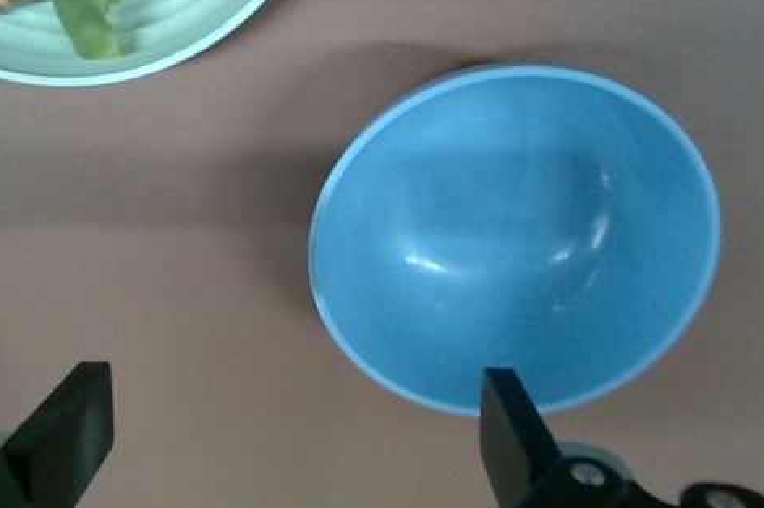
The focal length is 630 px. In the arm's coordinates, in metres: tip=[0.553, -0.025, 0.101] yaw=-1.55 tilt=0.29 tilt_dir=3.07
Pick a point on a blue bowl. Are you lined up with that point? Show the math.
Blue bowl: at (513, 238)
Spot straight below the gripper: (310, 287)
Error right in the image: about 0.082 m
Error up in the image: about -0.009 m (measured in the arm's xy plane; from this camera angle, the point appears above the landing spot)
Image right, in the arm's axes = (cos(yaw), sin(yaw)) = (cos(-1.55), sin(-1.55)) = (0.021, -1.000)
Image up, in the arm's axes = (-sin(yaw), cos(yaw)) = (1.000, 0.021)
Move = error right * image right + error up * image up = 0.082 * (0.021, -1.000) + (-0.009) * (1.000, 0.021) = (-0.007, -0.082) m
New position = tip + move = (0.553, -0.025) + (-0.007, -0.082) = (0.546, -0.107) m
Distance to move = sqrt((-0.007)^2 + (-0.082)^2) = 0.082 m
Lined up (within 0.02 m)? 0.082 >= 0.02, so no
